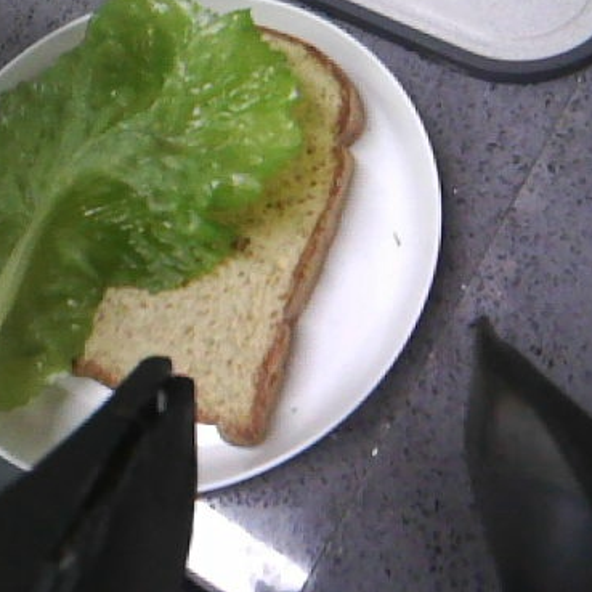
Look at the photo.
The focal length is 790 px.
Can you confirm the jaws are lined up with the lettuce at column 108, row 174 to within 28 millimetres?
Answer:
nope
